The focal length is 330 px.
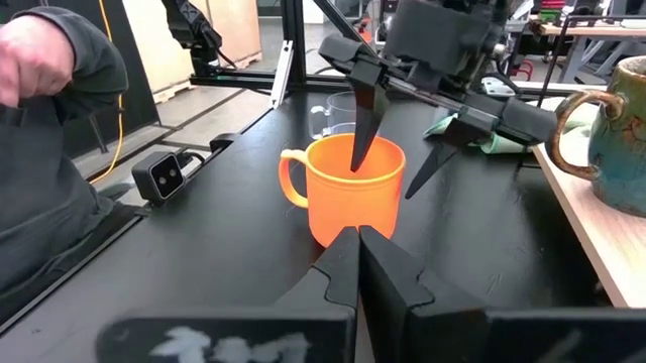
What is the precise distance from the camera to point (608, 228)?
0.848 feet

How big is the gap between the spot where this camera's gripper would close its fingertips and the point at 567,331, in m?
0.075

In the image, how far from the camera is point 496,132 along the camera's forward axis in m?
0.238

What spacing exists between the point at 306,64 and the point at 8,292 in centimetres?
68.9

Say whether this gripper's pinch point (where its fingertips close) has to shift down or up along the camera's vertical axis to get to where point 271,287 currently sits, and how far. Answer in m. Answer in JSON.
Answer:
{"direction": "down", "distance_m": 0.071}

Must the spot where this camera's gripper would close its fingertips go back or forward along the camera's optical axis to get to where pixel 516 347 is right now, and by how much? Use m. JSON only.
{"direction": "back", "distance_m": 0.073}

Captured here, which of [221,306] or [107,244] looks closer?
[221,306]

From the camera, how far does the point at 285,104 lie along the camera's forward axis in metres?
0.648

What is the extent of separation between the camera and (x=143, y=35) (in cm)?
265.2

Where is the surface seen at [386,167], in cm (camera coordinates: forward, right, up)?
(30.9, 5.6, 1.4)

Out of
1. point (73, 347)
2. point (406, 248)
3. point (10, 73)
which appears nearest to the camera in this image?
point (73, 347)

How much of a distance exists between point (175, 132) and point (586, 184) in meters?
2.693

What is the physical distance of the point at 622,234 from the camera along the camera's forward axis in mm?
253

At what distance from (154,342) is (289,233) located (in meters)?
0.300

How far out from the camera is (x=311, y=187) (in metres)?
0.286

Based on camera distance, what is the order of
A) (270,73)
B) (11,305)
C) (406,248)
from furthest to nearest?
1. (270,73)
2. (11,305)
3. (406,248)

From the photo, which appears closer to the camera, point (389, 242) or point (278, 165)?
point (389, 242)

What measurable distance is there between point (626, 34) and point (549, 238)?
205.0 cm

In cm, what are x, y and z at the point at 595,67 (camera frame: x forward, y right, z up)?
(239.7, 198.1, 85.5)

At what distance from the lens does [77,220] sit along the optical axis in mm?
622

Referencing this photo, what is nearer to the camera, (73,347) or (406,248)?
(73,347)

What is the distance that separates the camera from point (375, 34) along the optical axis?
6.850 ft

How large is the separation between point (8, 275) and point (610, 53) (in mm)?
3280

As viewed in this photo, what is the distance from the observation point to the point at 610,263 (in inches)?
9.02

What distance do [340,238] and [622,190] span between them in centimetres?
29.2

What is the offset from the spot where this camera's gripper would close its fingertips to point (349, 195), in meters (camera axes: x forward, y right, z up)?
(0.157, 0.009, 0.009)

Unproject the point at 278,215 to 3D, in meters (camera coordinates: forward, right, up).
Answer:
(0.360, -0.053, -0.035)
